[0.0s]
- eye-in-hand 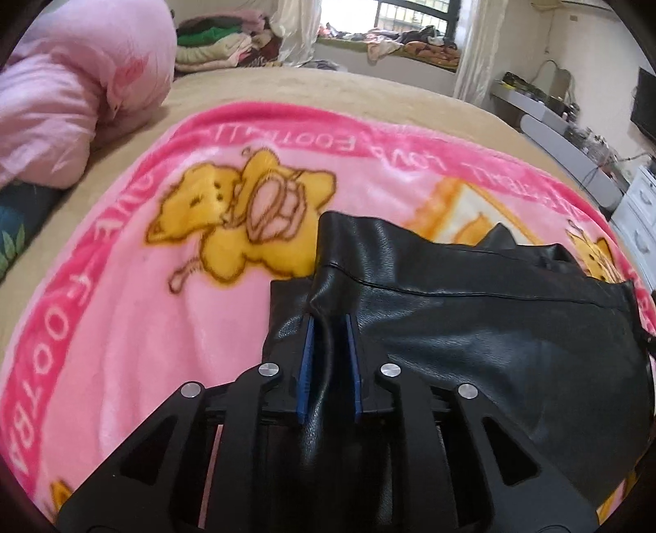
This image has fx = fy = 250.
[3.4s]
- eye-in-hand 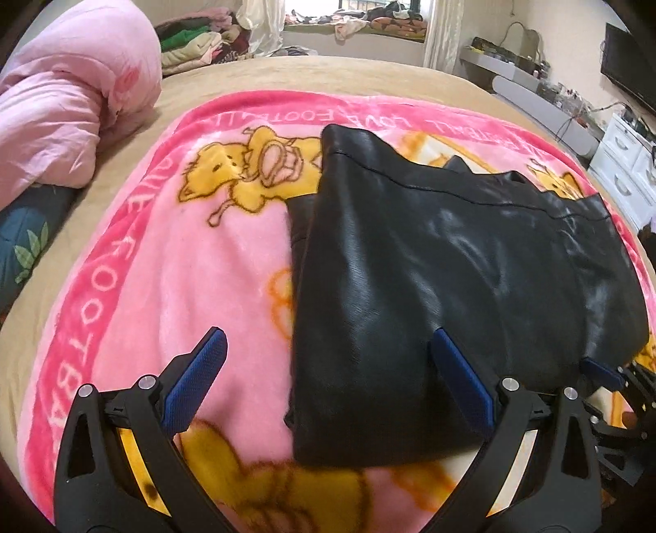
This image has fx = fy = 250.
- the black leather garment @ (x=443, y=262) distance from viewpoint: 150 mm
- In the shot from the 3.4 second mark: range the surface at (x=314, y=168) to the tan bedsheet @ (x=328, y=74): 713 mm
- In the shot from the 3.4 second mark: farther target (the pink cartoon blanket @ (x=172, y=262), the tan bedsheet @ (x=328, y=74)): The tan bedsheet
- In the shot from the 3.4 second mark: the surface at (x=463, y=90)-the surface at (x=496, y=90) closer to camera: The surface at (x=463, y=90)
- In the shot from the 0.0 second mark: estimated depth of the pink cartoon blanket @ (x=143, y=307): 147 mm
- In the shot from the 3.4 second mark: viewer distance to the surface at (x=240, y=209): 240 mm
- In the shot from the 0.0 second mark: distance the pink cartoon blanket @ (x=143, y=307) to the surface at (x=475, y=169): 480 mm
